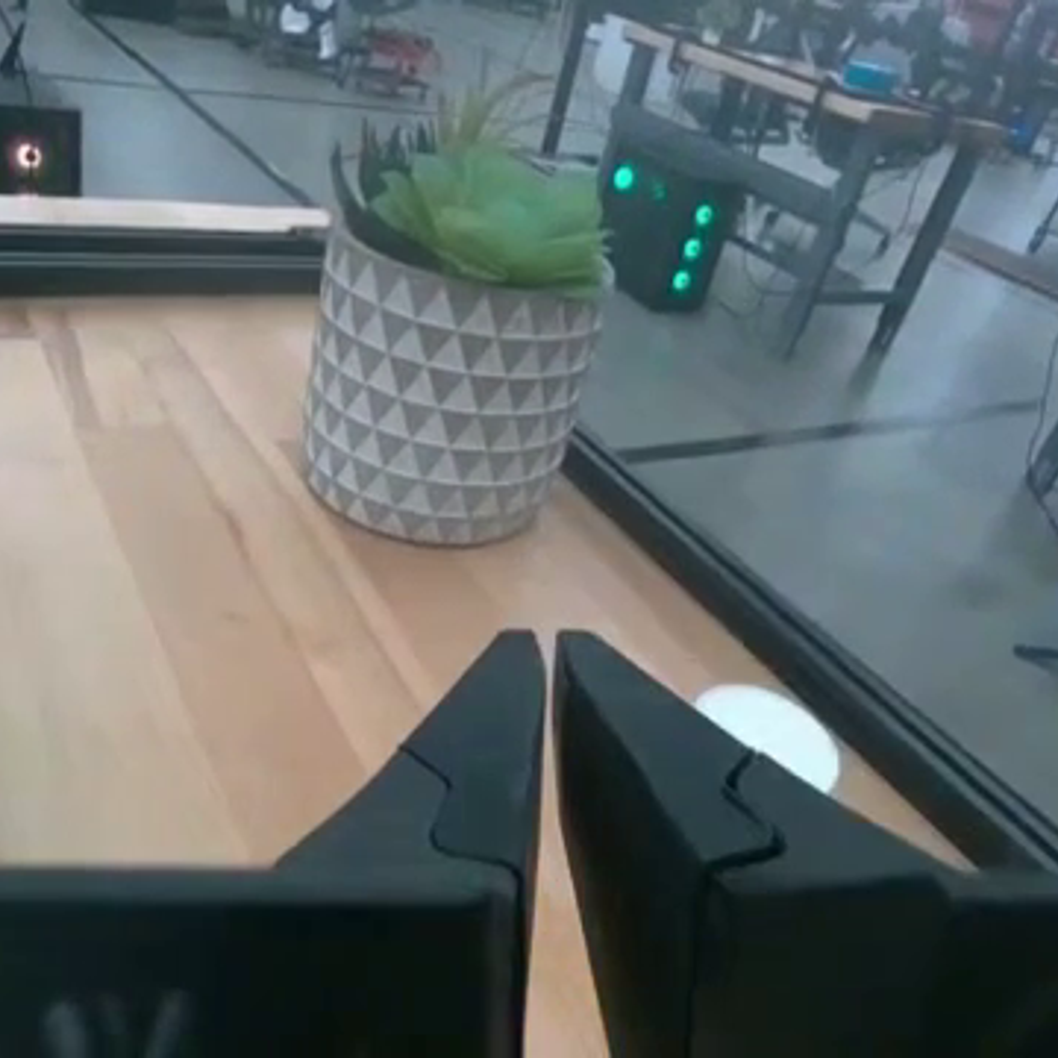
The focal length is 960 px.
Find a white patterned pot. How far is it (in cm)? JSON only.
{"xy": [451, 357], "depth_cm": 39.6}
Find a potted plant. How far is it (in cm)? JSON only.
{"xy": [465, 260], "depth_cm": 37.8}
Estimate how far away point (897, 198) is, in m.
3.665
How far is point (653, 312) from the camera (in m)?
3.606
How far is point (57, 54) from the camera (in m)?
3.790
